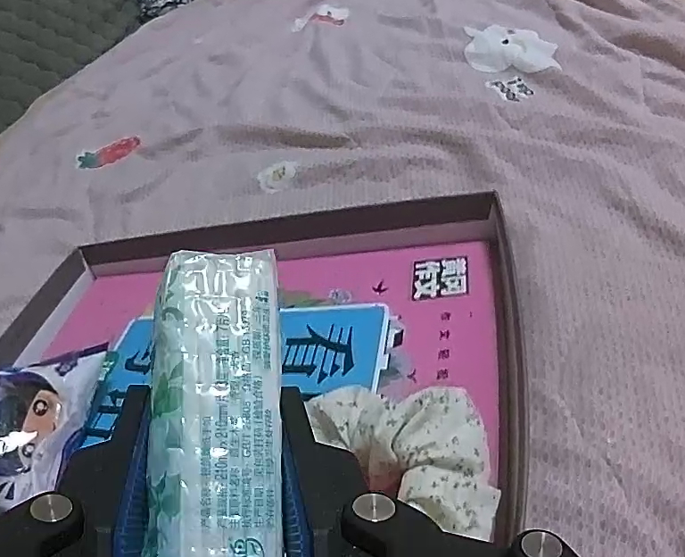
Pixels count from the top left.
Input: From where the camera sits, does the point at [623, 16] lie nearer than the point at [254, 455]? Format: JSON
Output: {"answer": false}
Input: Which sits closer to the camera, the point at [180, 435] or the point at [7, 279], in this frame? Format: JSON
Output: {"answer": "point at [180, 435]"}
Input: I need the depth offset of the point at [213, 54] relative to the point at [624, 539], please. Use cm. Format: JSON
Output: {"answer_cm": 50.7}
Input: What distance is the point at [193, 10] from the camera at in cm? Format: JSON
Output: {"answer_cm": 91.9}
